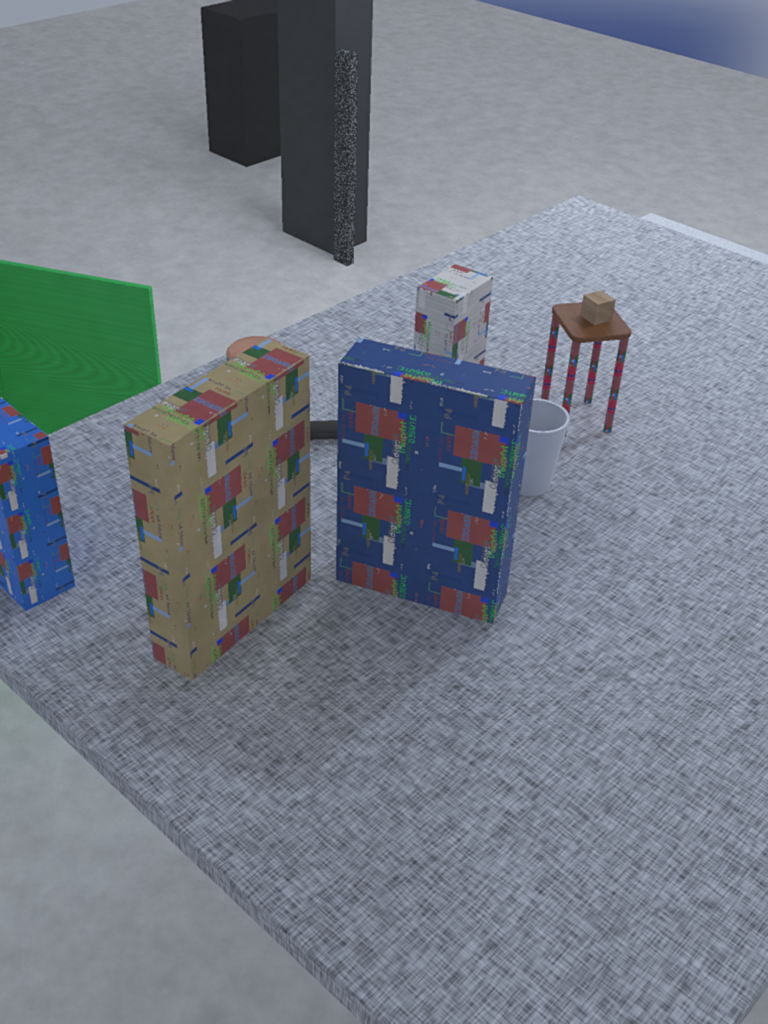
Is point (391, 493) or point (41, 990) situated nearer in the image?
point (391, 493)

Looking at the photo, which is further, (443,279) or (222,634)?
(443,279)

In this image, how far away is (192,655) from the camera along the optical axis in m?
1.129

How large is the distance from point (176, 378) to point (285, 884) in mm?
840

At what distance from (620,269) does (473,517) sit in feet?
3.064

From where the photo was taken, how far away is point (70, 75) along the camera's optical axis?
508.3 centimetres

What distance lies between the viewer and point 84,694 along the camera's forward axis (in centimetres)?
113.0

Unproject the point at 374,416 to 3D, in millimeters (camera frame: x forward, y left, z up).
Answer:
(1124, 9, 95)

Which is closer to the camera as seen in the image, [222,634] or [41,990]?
[222,634]

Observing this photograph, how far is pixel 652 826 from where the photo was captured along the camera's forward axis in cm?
102.8

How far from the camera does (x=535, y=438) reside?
4.424 ft

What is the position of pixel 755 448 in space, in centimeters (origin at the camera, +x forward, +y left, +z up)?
(151.4, -49.7, 8.5)

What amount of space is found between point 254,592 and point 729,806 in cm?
51.1

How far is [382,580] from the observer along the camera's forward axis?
4.103 ft

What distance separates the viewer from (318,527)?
135.0 centimetres

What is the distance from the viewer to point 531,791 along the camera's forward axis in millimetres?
1054

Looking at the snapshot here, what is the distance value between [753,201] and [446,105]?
1.457 metres
